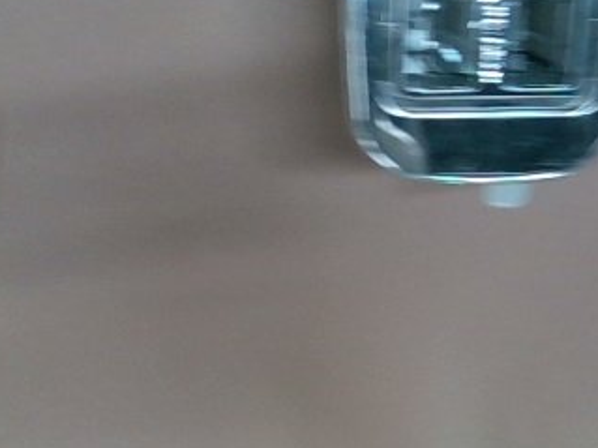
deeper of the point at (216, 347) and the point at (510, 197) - the point at (216, 347)
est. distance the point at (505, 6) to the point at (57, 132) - 38.2 centimeters
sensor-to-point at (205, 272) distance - 64.0 centimeters
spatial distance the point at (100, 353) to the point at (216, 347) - 11.0 centimeters
